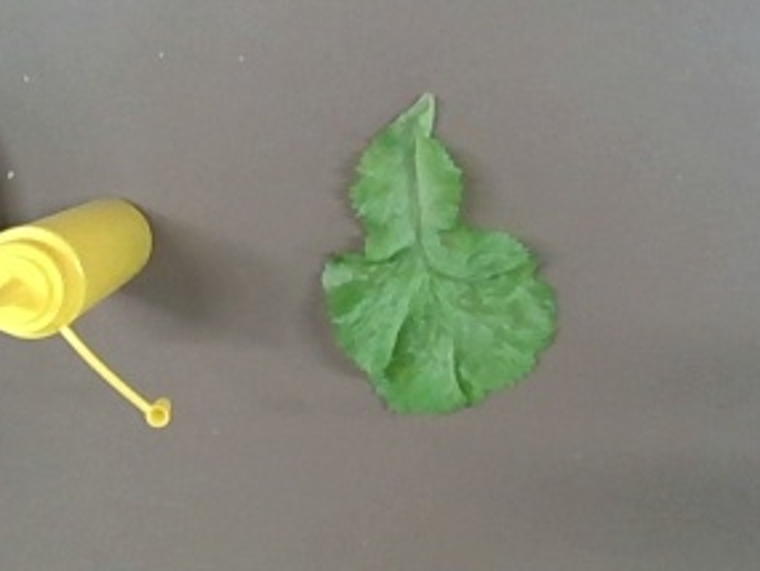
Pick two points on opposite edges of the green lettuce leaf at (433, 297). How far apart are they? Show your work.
Actual span ≈ 13.9 cm
Endpoints: (357, 177), (493, 390)
Apparent span = √((493 - 357)² + (390 - 177)²) = 253 px
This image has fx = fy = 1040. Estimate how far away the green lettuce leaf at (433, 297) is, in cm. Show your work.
Depth = focal length · actual span / apparent span = 1040 · 13.9 / 253 = 57.1 cm
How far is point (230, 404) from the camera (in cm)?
58.2
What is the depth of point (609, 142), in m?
0.553
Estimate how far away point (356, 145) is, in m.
0.557
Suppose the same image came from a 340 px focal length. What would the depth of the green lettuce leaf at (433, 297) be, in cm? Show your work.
Depth = focal length · actual span / apparent span = 340 · 13.9 / 253 = 18.7 cm
